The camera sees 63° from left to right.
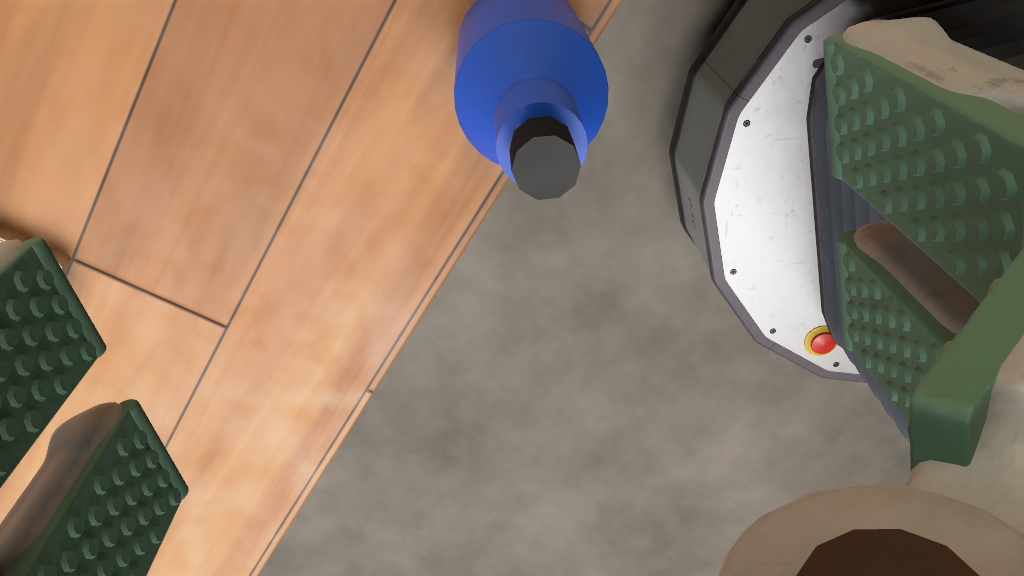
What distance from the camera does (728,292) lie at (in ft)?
3.573

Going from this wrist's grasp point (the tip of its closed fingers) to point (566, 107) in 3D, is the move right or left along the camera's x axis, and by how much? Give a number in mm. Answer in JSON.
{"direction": "right", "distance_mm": 24}

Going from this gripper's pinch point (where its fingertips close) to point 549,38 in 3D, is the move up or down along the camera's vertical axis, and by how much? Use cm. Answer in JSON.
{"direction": "up", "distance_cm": 8.5}

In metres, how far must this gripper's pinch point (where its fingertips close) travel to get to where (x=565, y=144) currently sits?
0.118

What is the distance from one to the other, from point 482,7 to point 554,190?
127 millimetres

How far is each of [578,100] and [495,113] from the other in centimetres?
2.8

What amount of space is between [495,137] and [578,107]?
0.033 metres

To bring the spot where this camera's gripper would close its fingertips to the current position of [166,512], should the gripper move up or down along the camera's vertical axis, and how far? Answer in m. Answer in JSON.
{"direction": "down", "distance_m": 0.036}

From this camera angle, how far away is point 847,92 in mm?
107

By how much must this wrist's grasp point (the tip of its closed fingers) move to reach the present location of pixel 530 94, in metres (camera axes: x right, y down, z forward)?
(0.013, -0.060, 0.129)

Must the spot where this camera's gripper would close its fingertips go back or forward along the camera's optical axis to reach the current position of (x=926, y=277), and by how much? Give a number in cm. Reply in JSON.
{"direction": "back", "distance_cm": 1.9}

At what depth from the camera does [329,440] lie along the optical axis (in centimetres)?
47.3

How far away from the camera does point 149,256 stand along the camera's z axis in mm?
414

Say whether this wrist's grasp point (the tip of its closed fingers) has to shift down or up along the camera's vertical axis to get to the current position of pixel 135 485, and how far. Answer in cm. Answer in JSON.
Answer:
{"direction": "down", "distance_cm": 3.0}

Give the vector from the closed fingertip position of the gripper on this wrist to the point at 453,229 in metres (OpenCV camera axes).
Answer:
(-0.022, -0.029, 0.285)

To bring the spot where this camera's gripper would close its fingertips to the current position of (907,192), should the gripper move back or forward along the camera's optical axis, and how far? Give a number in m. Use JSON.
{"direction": "back", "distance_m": 0.032}

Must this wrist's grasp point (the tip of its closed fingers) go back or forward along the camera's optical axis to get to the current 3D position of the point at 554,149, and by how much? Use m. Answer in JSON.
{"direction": "forward", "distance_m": 0.109}

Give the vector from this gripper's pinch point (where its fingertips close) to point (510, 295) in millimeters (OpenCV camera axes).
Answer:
(5, 12, 1245)

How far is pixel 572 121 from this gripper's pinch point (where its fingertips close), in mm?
136

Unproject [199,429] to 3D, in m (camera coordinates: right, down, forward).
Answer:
(-0.174, 0.079, 0.466)
